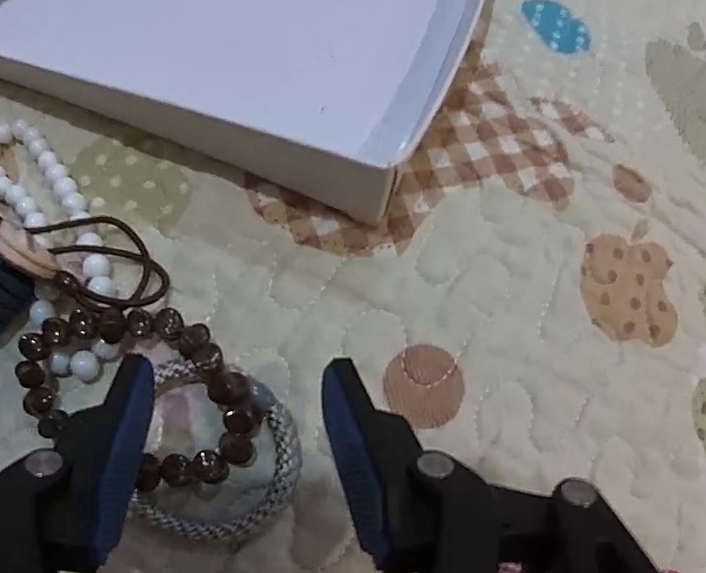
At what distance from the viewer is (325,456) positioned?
0.141 m

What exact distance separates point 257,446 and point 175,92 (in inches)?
5.53

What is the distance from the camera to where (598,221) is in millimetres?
177

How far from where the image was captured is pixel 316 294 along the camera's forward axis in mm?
158

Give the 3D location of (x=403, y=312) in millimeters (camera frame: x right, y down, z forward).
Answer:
(16, 8, 159)

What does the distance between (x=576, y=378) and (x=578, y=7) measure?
7.92 inches

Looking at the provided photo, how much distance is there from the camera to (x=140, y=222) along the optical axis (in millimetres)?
162

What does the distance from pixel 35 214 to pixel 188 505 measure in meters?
0.117

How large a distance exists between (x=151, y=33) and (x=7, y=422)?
7.05 inches

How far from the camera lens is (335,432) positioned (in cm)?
11.0

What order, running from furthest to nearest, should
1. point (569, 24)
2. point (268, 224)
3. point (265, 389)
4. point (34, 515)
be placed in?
point (569, 24) > point (268, 224) > point (265, 389) > point (34, 515)

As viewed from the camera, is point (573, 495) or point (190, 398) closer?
point (573, 495)

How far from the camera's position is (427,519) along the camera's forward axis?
76 millimetres

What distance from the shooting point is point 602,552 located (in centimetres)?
6.6

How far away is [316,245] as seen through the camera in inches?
6.46

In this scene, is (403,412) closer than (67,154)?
Yes

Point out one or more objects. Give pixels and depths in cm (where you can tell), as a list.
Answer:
- silver-grey woven bangle (255,490)
- round bench (538,256): 17.0 cm
- brown elastic hair tie (117,256)
- dark brown wooden bead bracelet (174,401)
- shallow white cardboard tray (449,70)

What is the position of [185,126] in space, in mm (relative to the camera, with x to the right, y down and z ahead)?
(-55, -54, 153)
